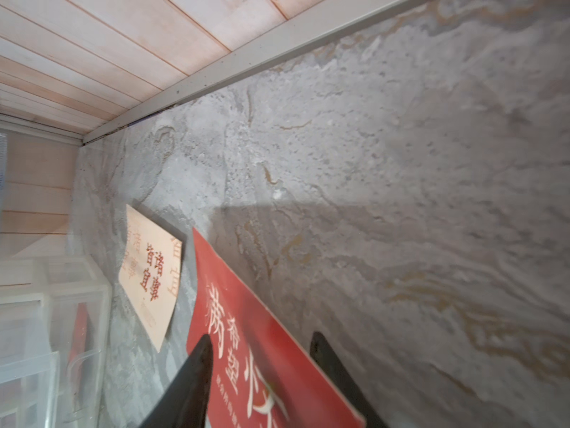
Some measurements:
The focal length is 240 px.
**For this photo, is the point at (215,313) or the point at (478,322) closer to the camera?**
The point at (478,322) sits closer.

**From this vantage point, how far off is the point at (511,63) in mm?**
Depth: 77 mm.

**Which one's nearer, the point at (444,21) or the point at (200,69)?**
The point at (444,21), it seems.

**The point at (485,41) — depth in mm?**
The camera is 81 mm from the point at (485,41).

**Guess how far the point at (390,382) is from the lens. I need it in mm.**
91 mm.

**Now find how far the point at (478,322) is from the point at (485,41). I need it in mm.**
Straight line: 81 mm.

